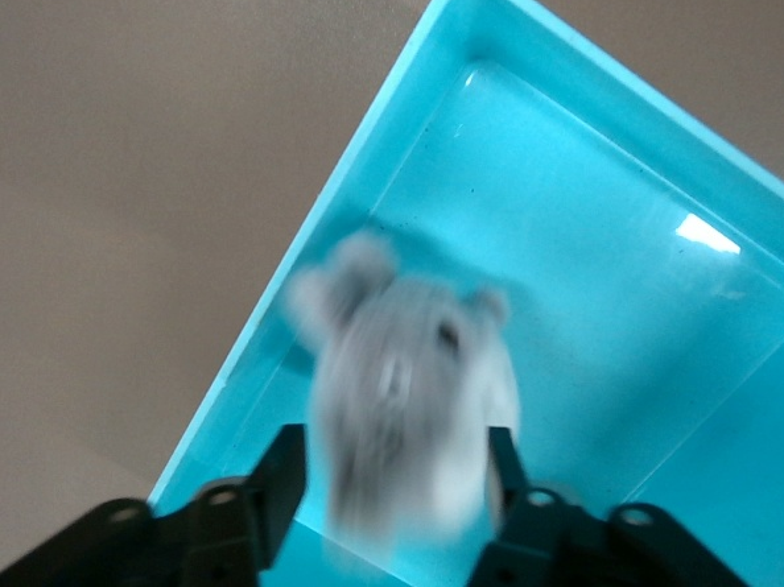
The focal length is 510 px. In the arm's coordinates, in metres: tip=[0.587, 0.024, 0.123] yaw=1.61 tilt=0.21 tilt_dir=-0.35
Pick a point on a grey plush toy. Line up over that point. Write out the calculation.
Grey plush toy: at (403, 389)
Going straight down, the gripper lands at: (400, 441)
Error right in the picture ≈ 0.002 m
Error up in the picture ≈ 0.017 m
Picture right, in the arm's axes = (cos(yaw), sin(yaw)) = (cos(1.61), sin(1.61)) = (-0.039, 0.999)
Picture up, in the arm's axes = (-sin(yaw), cos(yaw)) = (-0.999, -0.039)
Move = error right * picture right + error up * picture up = 0.002 * (-0.039, 0.999) + 0.017 * (-0.999, -0.039) = (-0.017, 0.001) m
New position = tip + move = (0.587, 0.024) + (-0.017, 0.001) = (0.570, 0.025) m
Distance to move = sqrt((-0.017)^2 + 0.001^2) = 0.017 m
Lined up before the move (within 0.02 m)? 0.017 < 0.02, so yes
